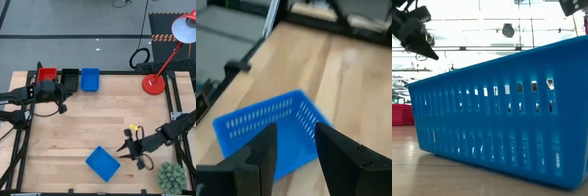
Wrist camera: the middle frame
The loose blue basket @ (291,140): still ahead of the fingertips after they advance 40 cm in the direction they face? Reply YES or NO.

NO

